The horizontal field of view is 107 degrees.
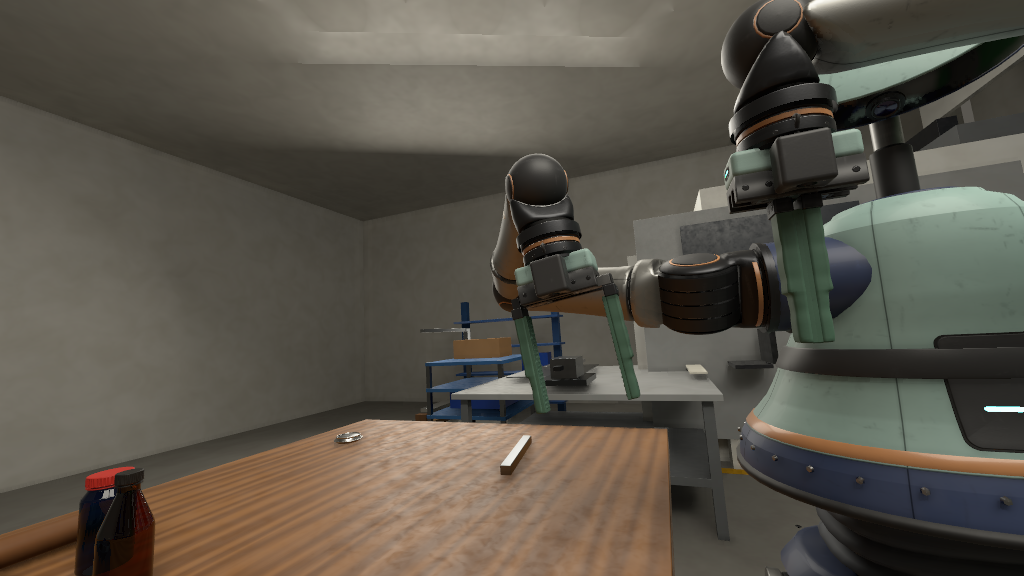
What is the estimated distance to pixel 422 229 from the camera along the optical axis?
805.3cm

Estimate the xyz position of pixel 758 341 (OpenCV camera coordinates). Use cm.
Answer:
(207.0, 44.9, 319.2)

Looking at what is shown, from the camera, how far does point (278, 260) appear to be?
261.66 inches

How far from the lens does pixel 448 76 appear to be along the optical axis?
13.296 ft

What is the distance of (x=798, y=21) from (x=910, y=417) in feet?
1.236

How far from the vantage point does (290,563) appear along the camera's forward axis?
1.880ft

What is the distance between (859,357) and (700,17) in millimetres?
4209

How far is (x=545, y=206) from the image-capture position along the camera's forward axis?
0.402 meters

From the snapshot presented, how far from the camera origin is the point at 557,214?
39.4 cm

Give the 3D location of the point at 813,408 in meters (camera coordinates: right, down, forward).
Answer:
(0.343, 0.137, 0.432)

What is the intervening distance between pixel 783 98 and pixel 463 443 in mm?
1137

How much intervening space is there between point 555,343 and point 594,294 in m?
4.848

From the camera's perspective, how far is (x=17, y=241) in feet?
12.940

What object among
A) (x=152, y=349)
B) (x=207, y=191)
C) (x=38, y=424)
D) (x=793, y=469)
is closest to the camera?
(x=793, y=469)

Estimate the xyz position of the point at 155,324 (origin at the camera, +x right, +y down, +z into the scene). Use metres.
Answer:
(-4.640, 0.475, 4.946)

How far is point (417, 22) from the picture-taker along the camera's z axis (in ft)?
10.960

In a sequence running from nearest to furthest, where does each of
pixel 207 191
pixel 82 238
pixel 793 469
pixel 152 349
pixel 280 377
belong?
pixel 793 469
pixel 82 238
pixel 152 349
pixel 207 191
pixel 280 377

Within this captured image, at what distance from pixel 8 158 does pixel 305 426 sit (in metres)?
4.508

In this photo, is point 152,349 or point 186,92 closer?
point 186,92

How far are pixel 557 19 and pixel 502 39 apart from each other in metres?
0.535

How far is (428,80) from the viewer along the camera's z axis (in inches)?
161.28

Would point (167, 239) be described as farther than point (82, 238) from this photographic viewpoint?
Yes
